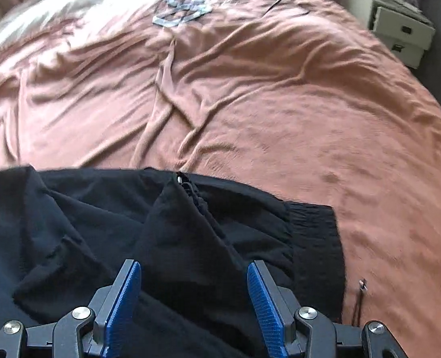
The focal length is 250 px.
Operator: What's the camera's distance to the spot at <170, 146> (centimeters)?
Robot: 30.0
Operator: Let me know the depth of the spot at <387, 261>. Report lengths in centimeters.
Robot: 20.3
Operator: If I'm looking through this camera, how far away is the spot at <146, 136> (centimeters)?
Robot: 31.1
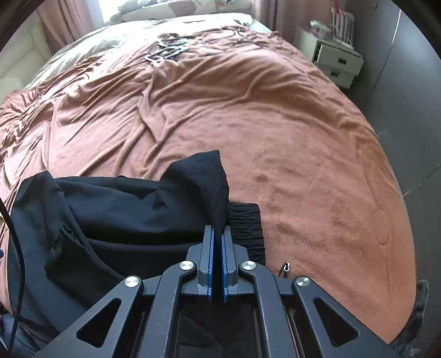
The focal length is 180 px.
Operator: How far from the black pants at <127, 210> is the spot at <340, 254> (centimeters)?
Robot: 23.9
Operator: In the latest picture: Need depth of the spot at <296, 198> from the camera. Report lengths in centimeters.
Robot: 21.7
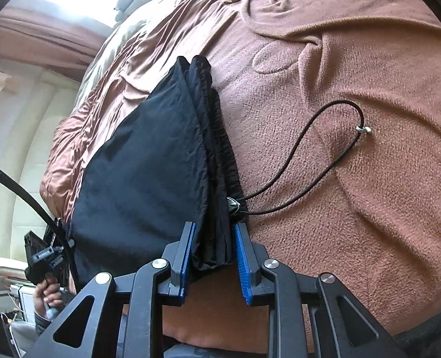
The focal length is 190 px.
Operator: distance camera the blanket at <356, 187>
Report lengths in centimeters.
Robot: 10.7
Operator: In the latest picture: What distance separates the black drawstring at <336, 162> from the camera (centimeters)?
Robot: 11.9
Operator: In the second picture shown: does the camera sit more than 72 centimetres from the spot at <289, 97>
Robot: no
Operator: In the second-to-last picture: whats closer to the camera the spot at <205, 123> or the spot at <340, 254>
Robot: spot at <340, 254>
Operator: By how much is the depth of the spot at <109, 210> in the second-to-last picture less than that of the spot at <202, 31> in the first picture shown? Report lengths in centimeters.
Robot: 25.5
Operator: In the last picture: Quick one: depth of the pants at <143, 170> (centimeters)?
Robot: 19.3
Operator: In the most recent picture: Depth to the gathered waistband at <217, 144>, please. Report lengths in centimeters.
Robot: 16.5
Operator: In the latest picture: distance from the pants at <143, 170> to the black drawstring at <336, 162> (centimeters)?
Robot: 17.7
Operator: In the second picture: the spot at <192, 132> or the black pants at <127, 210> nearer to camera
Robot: black pants at <127, 210>
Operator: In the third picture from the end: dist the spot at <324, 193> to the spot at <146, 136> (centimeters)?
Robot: 22.0
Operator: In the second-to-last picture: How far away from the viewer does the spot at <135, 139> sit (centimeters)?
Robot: 28.0
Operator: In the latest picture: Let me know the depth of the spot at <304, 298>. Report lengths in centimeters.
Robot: 6.2
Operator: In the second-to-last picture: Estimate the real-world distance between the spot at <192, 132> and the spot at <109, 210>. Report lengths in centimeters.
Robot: 18.0
